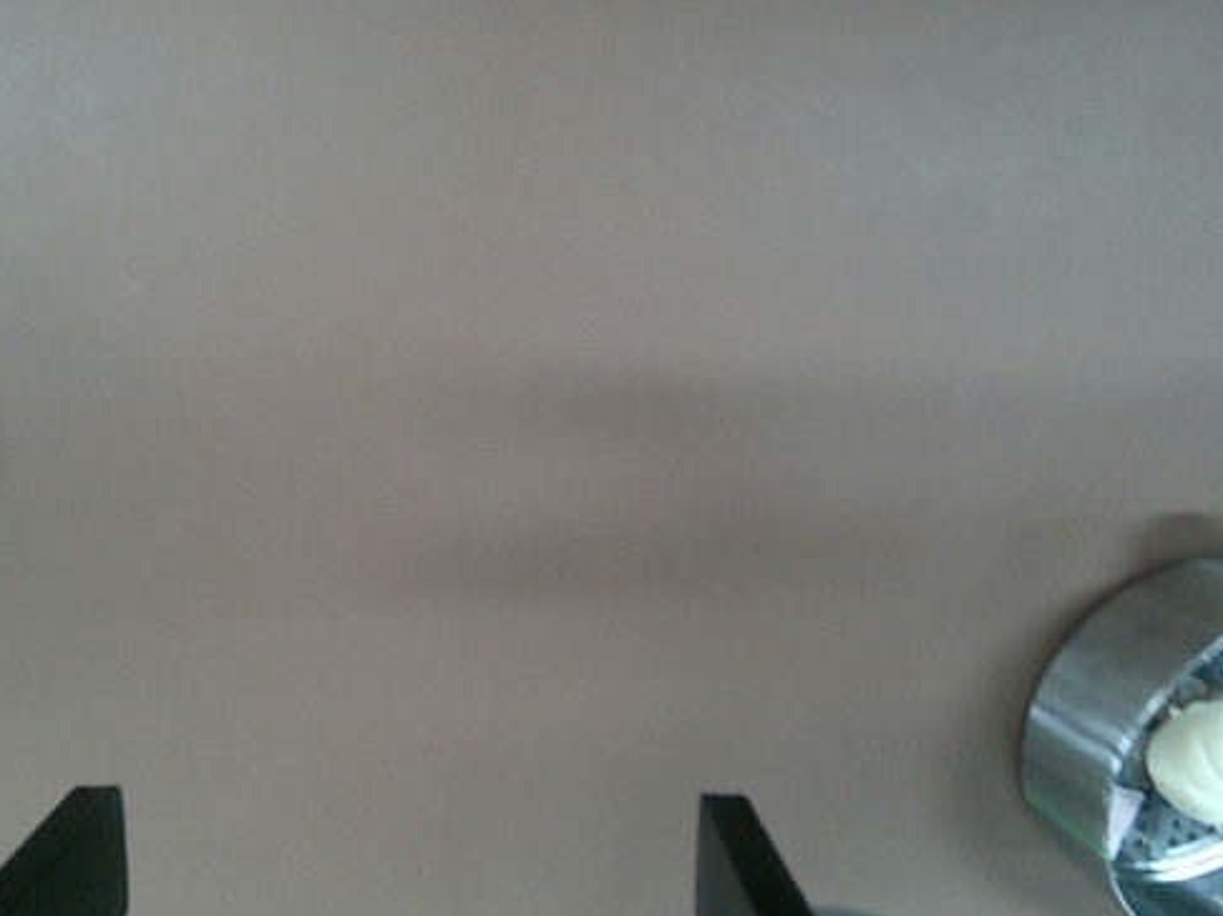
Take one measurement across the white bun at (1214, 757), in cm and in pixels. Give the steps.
Actual span ≈ 7.9 cm
Endpoints: (1214, 700), (1214, 826)
Span in pixels = 826 - 700 = 126 px
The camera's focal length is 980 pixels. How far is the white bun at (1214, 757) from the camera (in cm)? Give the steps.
Distance from the camera = focal length · actual span / span in pixels = 980 · 7.9 / 126 = 61.4 cm
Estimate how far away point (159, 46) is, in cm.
47.5
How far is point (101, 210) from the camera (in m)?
0.49
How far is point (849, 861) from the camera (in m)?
0.64
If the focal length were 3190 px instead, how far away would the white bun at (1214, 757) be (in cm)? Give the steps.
Distance from the camera = focal length · actual span / span in pixels = 3190 · 7.9 / 126 = 200.0 cm
